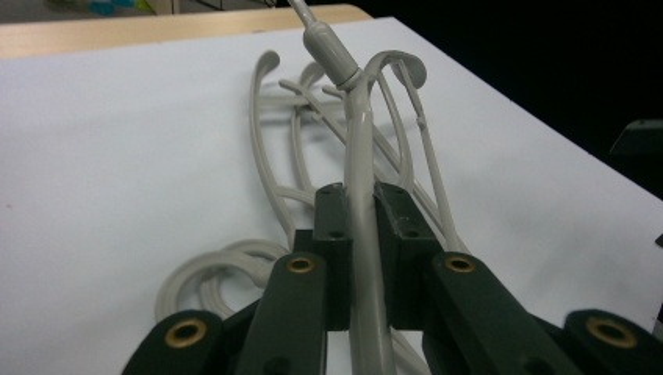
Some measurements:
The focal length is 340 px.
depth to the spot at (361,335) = 3 in
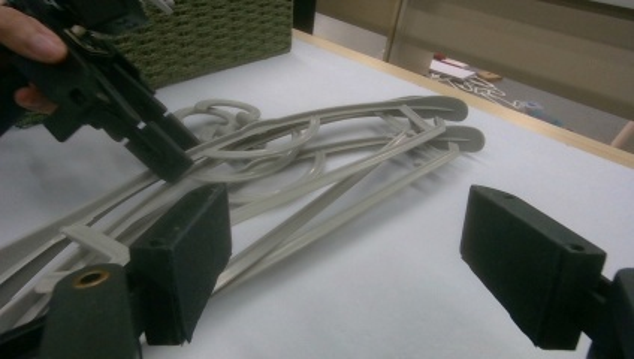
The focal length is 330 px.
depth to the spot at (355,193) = 11 in
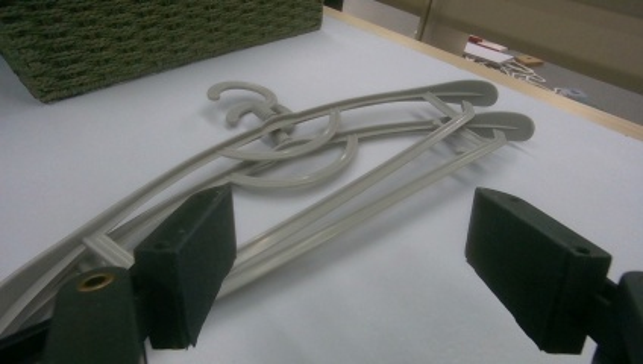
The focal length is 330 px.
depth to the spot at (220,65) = 16 in
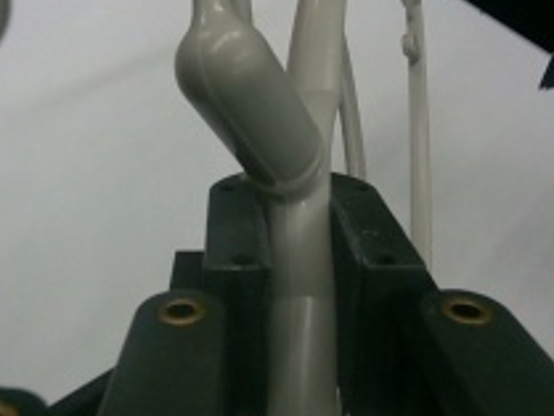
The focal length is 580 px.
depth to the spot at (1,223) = 11 in
